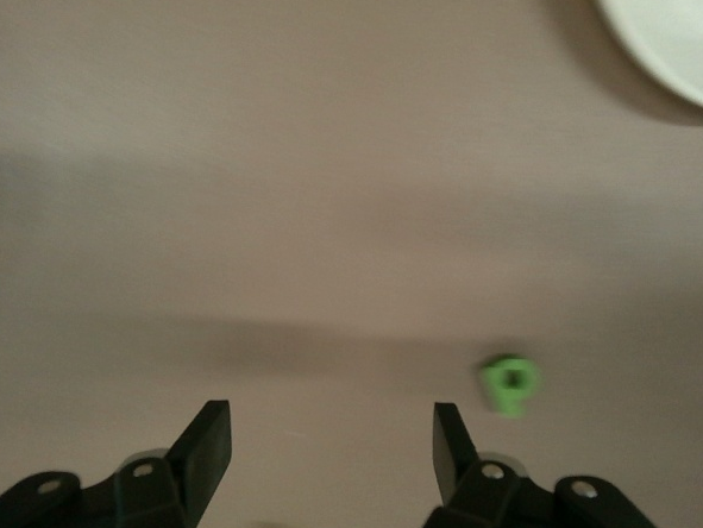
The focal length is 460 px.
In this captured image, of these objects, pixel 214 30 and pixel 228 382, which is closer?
pixel 214 30

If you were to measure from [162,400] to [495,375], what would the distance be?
179 mm

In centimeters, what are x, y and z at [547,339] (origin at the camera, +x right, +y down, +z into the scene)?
(10.6, 4.1, 24.7)

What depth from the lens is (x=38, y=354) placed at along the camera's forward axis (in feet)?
0.797

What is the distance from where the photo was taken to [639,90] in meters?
0.224

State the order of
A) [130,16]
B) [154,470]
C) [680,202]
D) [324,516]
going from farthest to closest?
[324,516] → [680,202] → [130,16] → [154,470]

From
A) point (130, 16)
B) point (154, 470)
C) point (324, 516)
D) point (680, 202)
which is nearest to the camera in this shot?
point (154, 470)

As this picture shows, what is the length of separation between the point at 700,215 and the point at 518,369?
12.4cm

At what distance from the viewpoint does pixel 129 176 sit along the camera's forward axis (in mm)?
227

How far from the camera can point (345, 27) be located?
21.6 centimetres

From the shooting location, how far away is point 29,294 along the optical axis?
23.7 cm

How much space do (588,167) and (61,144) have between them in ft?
0.856

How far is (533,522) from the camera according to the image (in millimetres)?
101

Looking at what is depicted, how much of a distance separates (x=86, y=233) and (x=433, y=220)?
0.175 meters

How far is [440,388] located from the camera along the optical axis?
0.823 ft

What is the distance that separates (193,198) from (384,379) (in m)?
0.137

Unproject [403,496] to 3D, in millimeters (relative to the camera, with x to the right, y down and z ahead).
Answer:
(30, 133, 263)

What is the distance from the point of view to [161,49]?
8.53 inches

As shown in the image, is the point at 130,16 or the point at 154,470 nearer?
the point at 154,470

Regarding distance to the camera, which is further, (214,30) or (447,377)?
(447,377)

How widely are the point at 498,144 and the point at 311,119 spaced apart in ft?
0.307

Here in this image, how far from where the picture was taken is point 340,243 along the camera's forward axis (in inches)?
9.26

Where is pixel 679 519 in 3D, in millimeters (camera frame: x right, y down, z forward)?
(196, 152, 269)
